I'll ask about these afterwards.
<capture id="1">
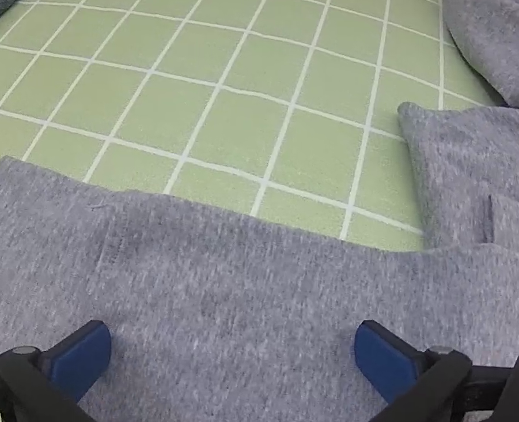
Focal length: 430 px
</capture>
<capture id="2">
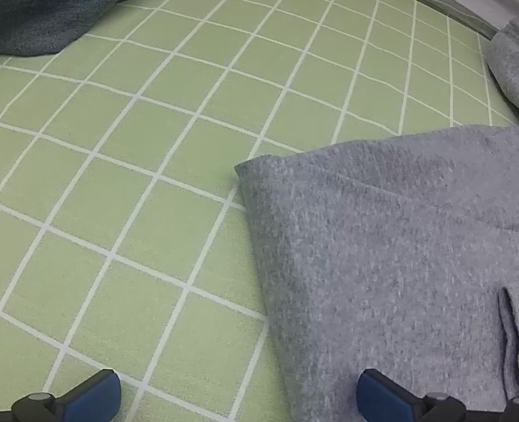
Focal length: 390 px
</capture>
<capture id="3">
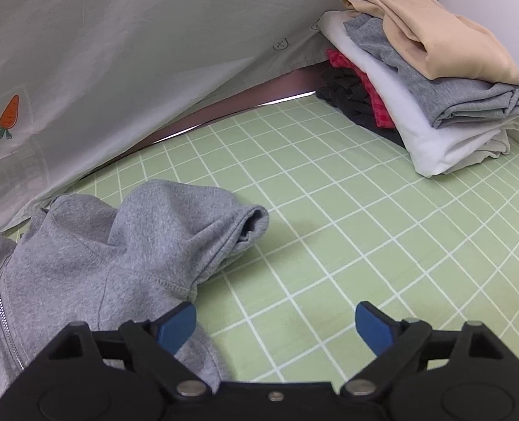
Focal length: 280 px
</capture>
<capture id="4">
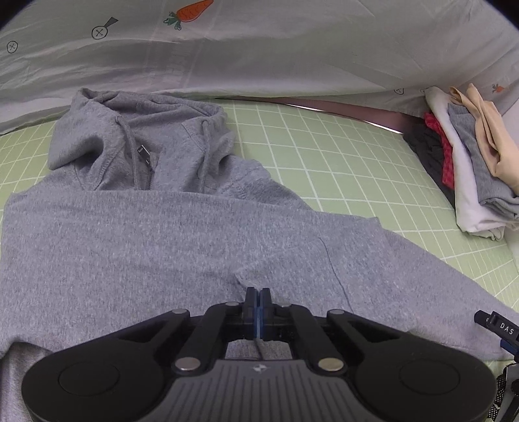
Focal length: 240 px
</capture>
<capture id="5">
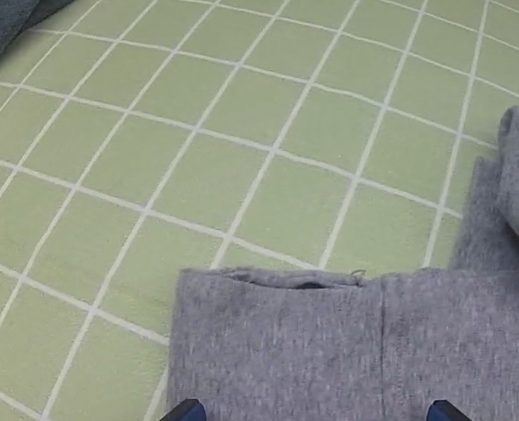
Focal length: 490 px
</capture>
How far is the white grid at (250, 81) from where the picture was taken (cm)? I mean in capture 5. 23.7
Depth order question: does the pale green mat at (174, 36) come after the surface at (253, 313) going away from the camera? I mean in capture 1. Yes.
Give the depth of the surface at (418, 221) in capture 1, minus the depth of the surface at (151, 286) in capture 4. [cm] 2.4
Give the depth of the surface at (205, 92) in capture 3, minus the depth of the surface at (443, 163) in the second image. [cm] 18.2
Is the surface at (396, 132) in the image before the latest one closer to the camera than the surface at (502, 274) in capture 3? No.
